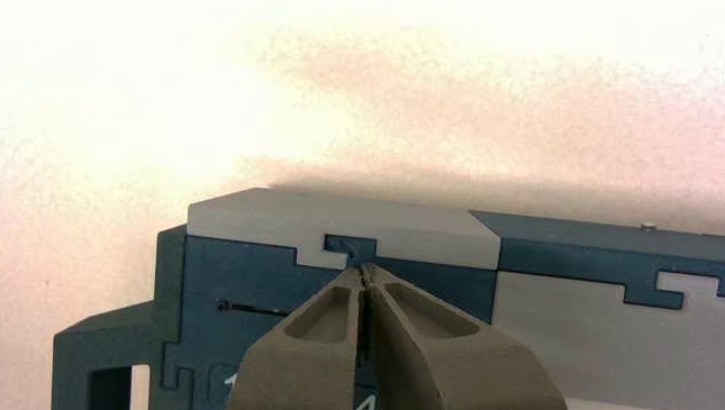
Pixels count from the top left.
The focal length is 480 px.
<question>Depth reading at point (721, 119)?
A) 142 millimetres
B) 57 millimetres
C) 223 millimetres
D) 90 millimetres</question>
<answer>C</answer>
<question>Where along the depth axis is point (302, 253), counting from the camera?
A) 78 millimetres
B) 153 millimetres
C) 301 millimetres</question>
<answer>B</answer>
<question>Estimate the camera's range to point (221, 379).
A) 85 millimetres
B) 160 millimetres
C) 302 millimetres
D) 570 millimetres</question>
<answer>B</answer>
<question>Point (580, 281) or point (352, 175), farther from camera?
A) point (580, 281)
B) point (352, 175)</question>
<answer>B</answer>
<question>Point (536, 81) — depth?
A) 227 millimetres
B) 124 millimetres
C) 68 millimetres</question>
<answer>A</answer>
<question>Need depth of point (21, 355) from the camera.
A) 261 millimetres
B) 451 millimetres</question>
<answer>A</answer>
